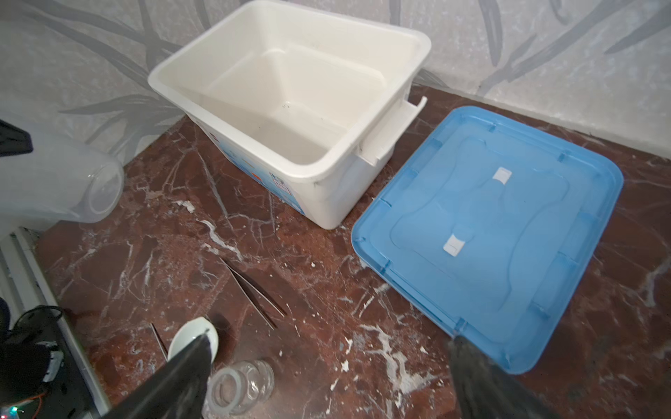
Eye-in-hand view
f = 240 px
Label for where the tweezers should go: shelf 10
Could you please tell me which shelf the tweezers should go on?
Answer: Shelf 10
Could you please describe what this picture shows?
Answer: A white plastic tub, a blue lid, tweezers and a small clear container sit on a reddish-brown marbled surface near a patterned wall.
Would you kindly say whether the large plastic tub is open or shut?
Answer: Open
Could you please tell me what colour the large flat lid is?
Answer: Blue
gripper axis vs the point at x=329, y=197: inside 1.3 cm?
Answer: no
